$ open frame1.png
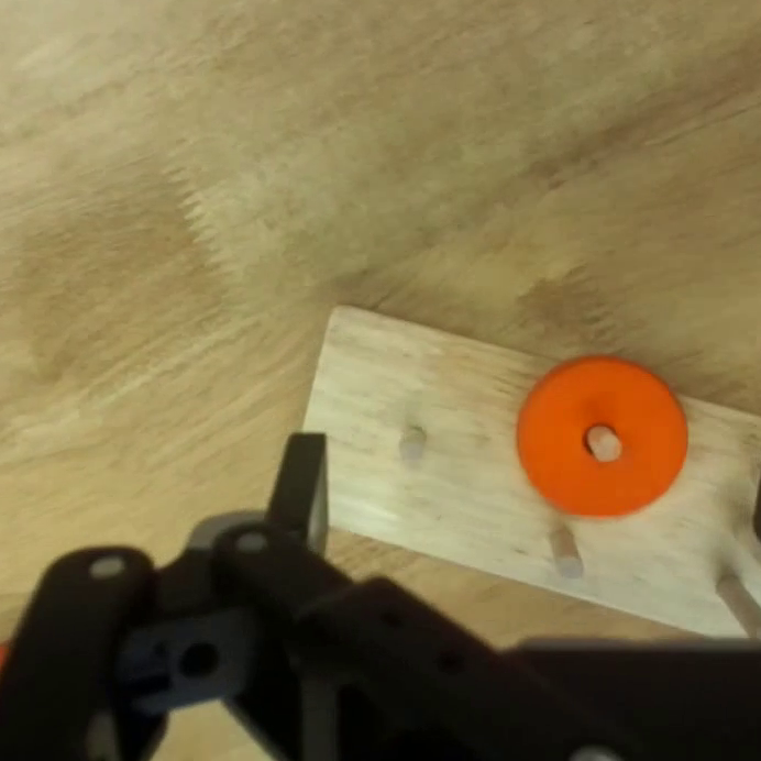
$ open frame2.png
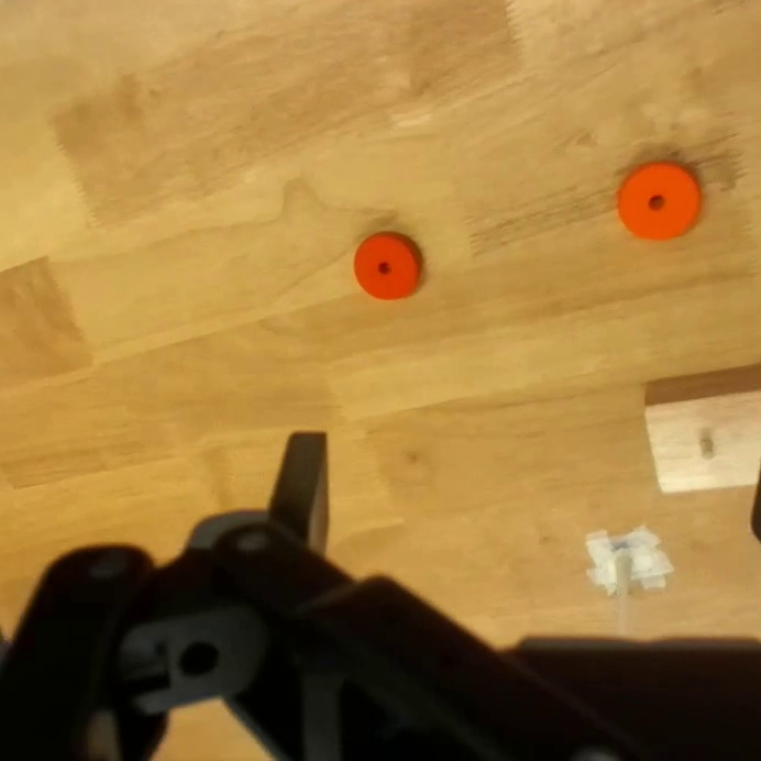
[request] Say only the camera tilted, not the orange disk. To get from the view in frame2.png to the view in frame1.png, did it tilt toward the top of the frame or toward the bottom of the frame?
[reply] toward the top of the frame
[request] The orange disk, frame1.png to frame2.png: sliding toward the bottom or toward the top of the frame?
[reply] toward the top
